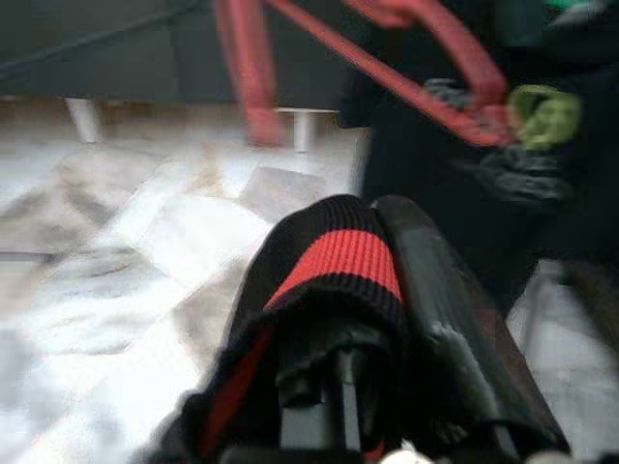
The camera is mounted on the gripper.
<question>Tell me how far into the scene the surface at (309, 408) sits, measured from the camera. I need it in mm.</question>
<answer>around 72 mm</answer>
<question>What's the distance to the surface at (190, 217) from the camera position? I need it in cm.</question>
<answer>around 114.4 cm</answer>
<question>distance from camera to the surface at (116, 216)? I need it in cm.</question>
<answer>around 113.2 cm</answer>
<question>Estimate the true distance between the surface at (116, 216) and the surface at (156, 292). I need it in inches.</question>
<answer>around 12.3 in</answer>
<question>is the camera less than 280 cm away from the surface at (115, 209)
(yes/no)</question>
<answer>yes</answer>
